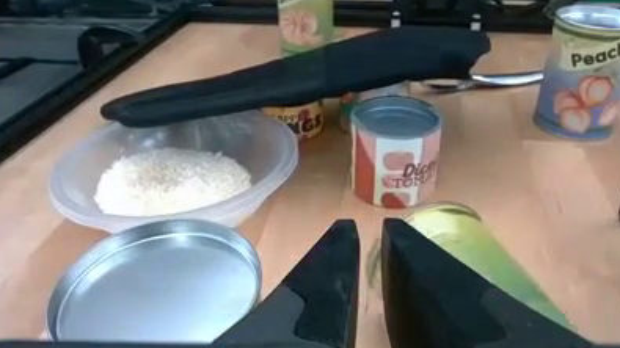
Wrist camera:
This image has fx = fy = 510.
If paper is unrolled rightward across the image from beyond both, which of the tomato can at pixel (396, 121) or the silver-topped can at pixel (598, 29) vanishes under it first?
the tomato can
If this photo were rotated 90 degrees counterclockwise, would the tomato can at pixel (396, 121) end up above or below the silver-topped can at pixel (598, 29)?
below
